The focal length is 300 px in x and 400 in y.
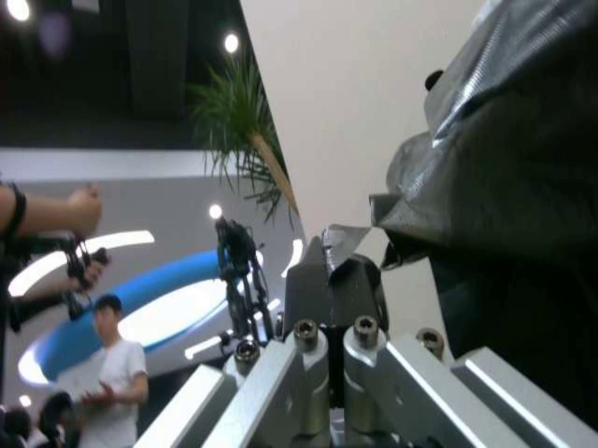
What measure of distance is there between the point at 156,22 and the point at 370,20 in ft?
10.63

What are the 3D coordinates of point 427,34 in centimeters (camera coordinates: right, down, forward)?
(19.2, -21.6, 45.3)

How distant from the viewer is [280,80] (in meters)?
0.98

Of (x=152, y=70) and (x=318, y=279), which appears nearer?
(x=318, y=279)

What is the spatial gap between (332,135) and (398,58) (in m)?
0.23

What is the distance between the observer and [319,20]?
742 mm

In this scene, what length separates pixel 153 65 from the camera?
337.0 cm

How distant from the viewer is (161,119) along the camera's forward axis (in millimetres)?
3835

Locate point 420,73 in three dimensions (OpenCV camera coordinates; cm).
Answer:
(18.7, -17.8, 46.8)

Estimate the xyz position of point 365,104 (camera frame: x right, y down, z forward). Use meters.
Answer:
(0.128, -0.177, 0.591)

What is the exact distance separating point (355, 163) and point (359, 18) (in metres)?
0.22

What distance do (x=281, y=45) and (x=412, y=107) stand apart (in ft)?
1.97

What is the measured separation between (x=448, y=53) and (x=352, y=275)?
40.5 cm

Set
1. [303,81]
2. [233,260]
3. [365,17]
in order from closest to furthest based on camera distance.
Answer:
[365,17] → [303,81] → [233,260]

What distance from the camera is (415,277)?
0.50 m

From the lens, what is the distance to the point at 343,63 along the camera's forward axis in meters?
0.65

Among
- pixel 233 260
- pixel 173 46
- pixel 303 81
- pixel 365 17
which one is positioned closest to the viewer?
pixel 365 17

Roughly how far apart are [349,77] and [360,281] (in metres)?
0.58

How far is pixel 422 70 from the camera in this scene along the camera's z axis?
1.524 feet

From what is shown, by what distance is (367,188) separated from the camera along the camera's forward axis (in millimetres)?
599

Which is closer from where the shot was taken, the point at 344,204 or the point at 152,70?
the point at 344,204

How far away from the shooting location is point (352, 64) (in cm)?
62.5

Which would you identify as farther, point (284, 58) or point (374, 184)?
point (284, 58)
